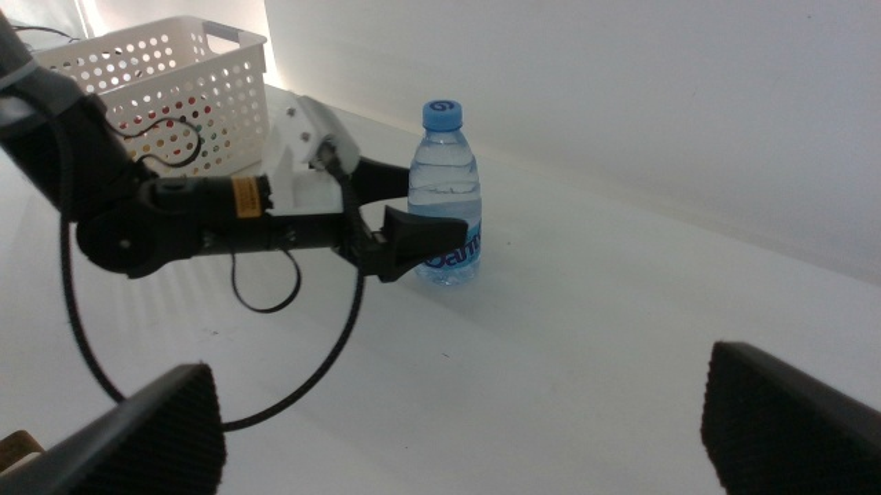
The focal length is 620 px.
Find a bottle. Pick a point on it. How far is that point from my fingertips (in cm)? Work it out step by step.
Where the fingertips would meet: at (474, 412), depth ≈ 11.9 cm
Bottle: at (445, 180), depth ≈ 50.6 cm
Forward = object depth - fingertip depth = 50.6 - 11.9 = 38.7 cm
Right of the fingertips ≈ -0.2 cm
Down from the fingertips ≈ -8.5 cm
Straight-line distance = √(forward² + right² + down²) = √(38.7² + (-0.2)² + (-8.5)²) = 39.6 cm
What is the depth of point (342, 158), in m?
0.44
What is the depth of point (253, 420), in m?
0.45
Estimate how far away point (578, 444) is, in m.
0.43
